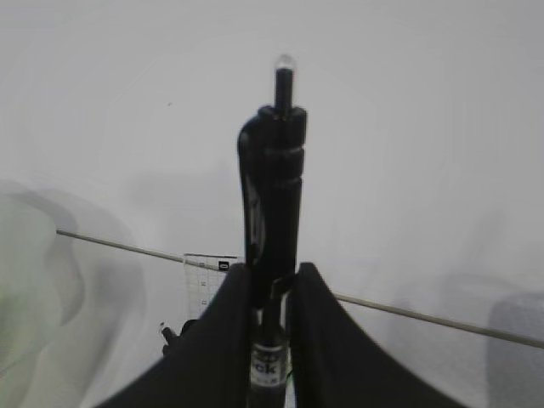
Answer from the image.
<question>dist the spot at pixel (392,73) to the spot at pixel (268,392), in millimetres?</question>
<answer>Looks like 434 millimetres.</answer>
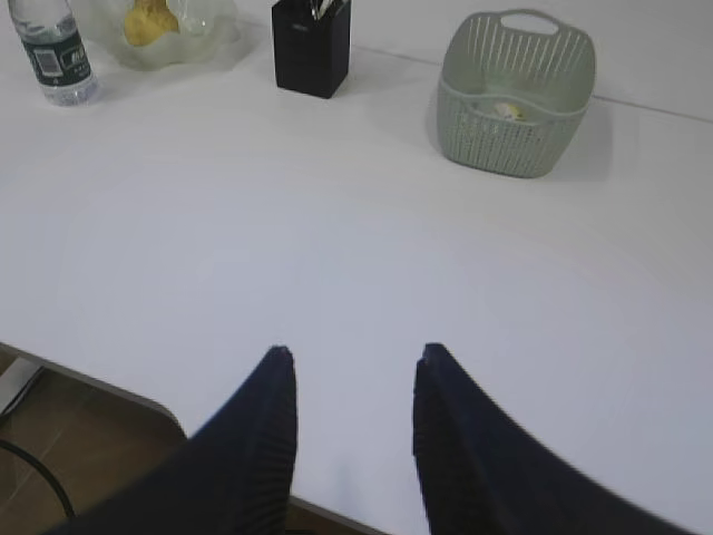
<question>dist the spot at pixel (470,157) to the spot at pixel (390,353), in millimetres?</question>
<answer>Looks like 255 millimetres.</answer>
